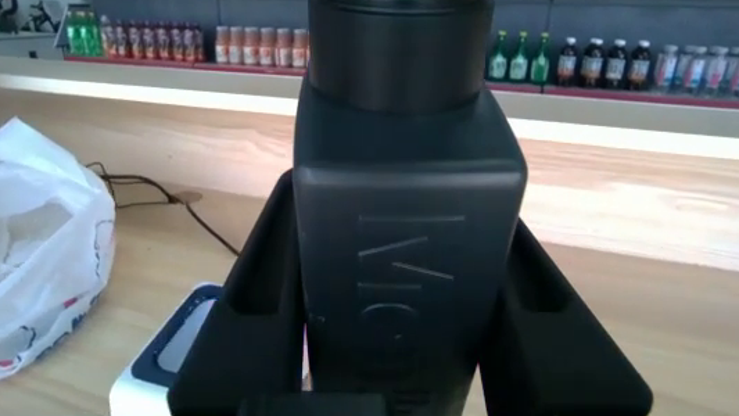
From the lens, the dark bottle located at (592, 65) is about 160 centimetres away.
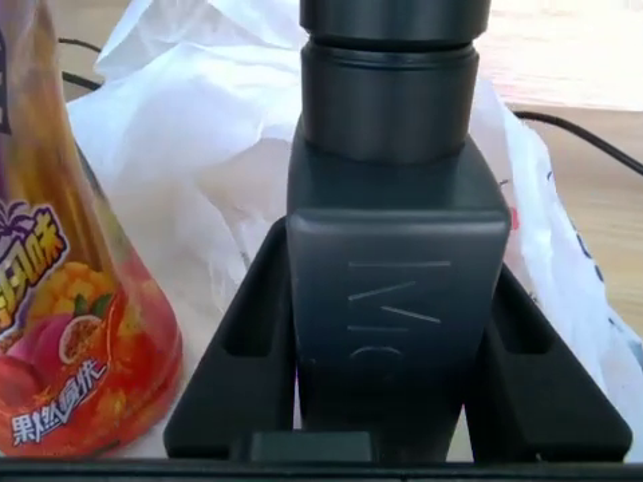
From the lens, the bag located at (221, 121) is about 21 centimetres away.
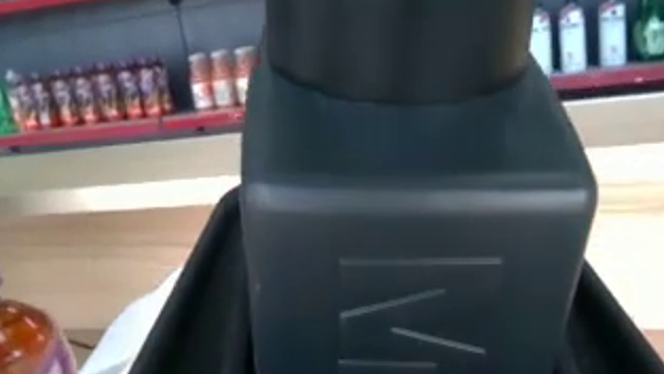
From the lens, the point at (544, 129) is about 7 centimetres away.
